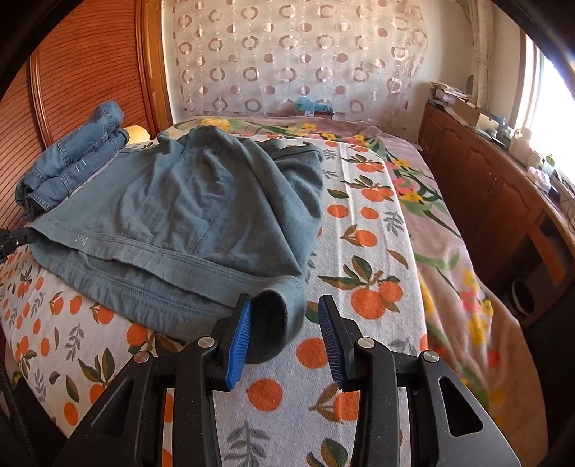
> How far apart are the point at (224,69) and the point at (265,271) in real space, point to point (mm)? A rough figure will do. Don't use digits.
two thousand ninety-five millimetres
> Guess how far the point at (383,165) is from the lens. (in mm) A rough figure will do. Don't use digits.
two hundred eighty-one millimetres
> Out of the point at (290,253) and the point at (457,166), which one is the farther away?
the point at (457,166)
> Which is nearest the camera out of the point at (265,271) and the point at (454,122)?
the point at (265,271)
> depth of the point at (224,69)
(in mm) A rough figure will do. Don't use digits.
one thousand four hundred forty-nine millimetres
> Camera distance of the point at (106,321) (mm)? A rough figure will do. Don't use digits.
one hundred twenty-two millimetres
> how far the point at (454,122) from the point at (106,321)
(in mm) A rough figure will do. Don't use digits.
one thousand eight hundred twenty-seven millimetres
